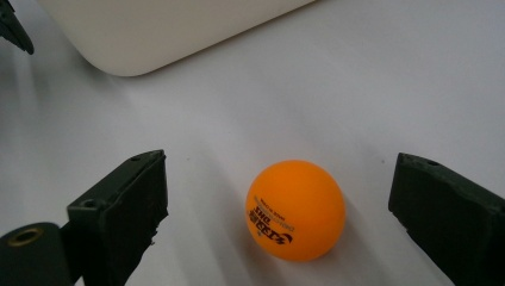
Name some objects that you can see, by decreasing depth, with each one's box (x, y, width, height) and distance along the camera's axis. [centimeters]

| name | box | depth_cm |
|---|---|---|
| white plastic container | [38, 0, 275, 76] | 14.7 |
| orange ping pong ball | [245, 160, 100, 101] | 9.1 |

